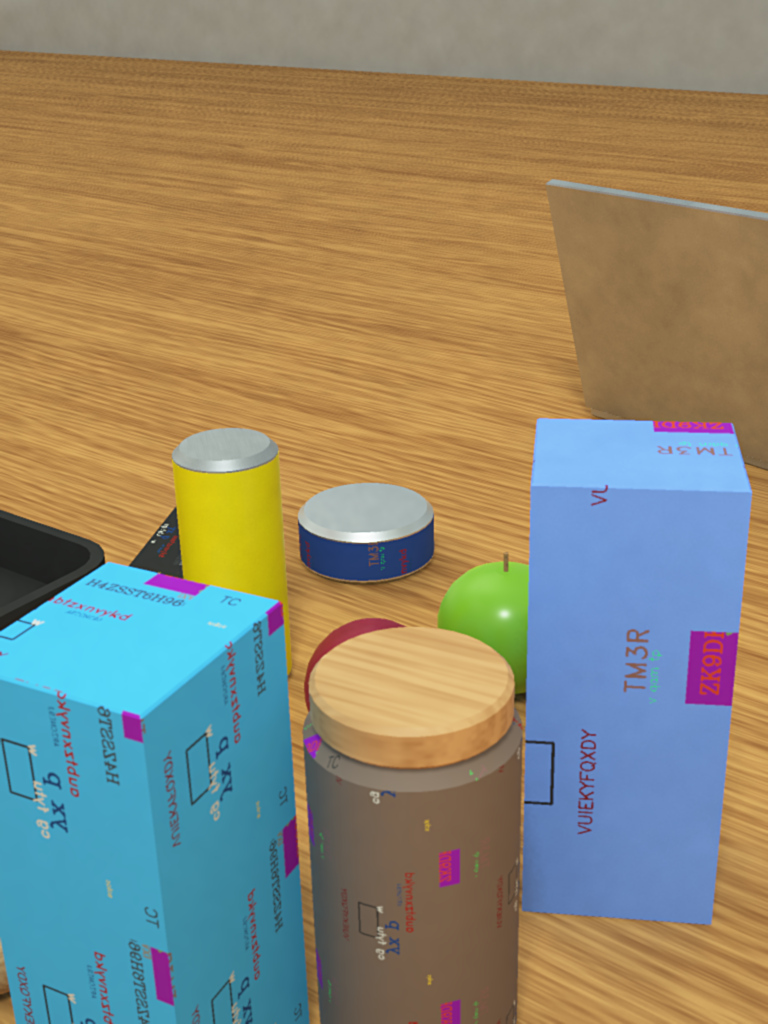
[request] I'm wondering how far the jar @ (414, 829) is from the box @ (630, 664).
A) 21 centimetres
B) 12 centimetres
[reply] B
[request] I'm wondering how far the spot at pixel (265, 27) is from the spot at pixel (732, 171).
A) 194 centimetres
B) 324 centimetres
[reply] A
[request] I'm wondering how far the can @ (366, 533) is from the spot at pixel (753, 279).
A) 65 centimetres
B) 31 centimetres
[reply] B
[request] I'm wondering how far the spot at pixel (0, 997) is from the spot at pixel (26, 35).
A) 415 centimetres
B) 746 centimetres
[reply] A
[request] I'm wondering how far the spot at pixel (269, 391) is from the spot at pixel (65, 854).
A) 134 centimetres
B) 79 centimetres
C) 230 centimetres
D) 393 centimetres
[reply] B
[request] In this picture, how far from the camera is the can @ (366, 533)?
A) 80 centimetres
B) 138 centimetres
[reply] A
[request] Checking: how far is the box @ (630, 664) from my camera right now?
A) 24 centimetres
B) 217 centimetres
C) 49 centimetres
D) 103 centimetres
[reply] C
